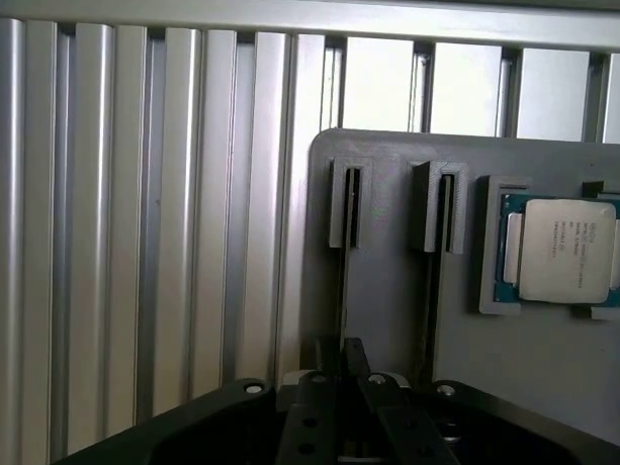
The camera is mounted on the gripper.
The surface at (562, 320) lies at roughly one hundred seventy-six millimetres from the camera.
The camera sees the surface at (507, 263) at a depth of one hundred sixty-three millimetres.
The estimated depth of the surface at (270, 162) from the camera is one hundred seventy-nine millimetres.
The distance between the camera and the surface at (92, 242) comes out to one hundred eighty millimetres.
